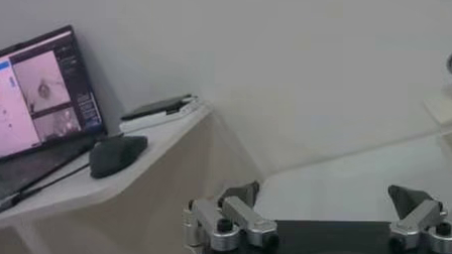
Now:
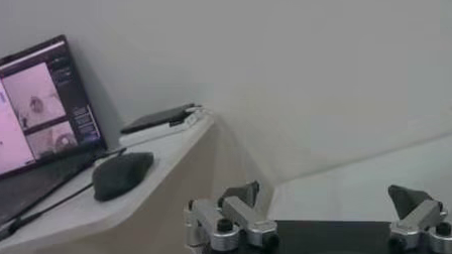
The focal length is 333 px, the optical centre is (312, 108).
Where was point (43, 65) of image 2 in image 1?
[51, 53]
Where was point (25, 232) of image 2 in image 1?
[26, 204]
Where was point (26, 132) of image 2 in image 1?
[34, 116]
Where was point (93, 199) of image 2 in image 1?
[89, 176]
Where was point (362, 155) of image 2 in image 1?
[349, 150]
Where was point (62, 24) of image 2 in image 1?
[66, 15]
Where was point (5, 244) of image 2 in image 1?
[6, 214]
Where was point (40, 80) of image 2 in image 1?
[48, 67]
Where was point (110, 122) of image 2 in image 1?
[112, 109]
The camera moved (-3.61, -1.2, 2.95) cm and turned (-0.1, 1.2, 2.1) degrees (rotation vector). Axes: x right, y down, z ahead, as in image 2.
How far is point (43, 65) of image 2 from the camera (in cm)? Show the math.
Match in image 1: (51, 53)
Lens distortion: small
Without the rotation = (51, 53) rotated by (0.1, -1.2, -2.1) degrees = (38, 61)
Parallax in x = 38 - 43 = -5 px, too small to triangulate
Estimated depth ≈ 67.7 cm
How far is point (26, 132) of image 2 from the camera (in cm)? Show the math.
Match in image 1: (34, 116)
Lens distortion: small
Without the rotation = (34, 116) rotated by (0.1, -1.2, -2.1) degrees = (22, 126)
Parallax in y = 126 - 132 = -6 px, too small to triangulate
Estimated depth ≈ 70.8 cm
